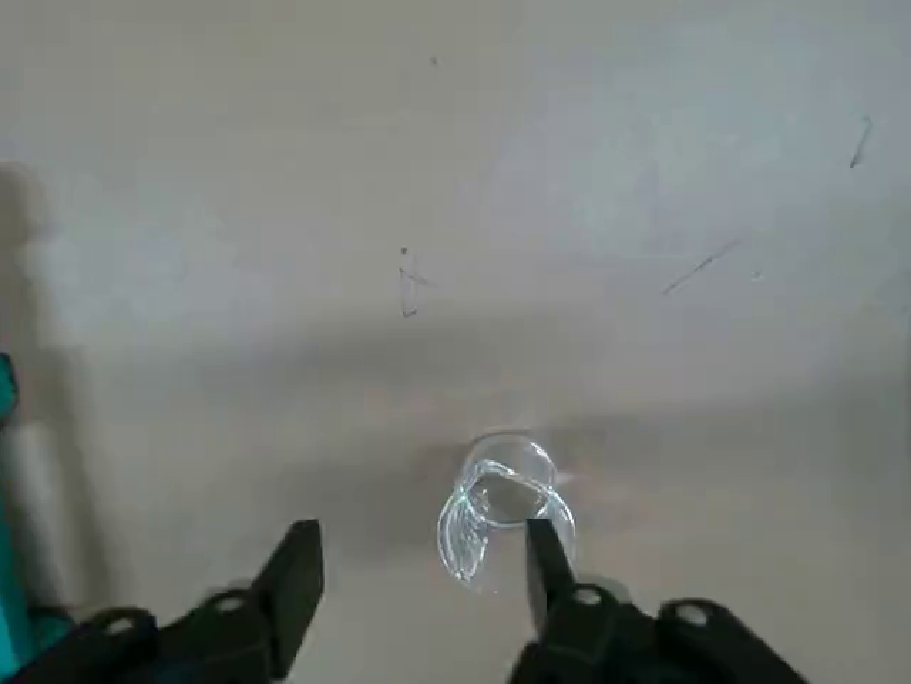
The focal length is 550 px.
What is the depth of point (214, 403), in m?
0.26
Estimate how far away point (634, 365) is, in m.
0.24
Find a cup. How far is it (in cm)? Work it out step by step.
Pixel: (498, 509)
Endpoints: (441, 512), (570, 512)
Size in the image = 570 - 441 = 129 px
Actual size ≈ 5.9 cm
Distance from the camera = focal length * actual size / size in the image = 550 * 5.9 / 129 = 25.2 cm
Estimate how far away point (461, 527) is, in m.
0.26
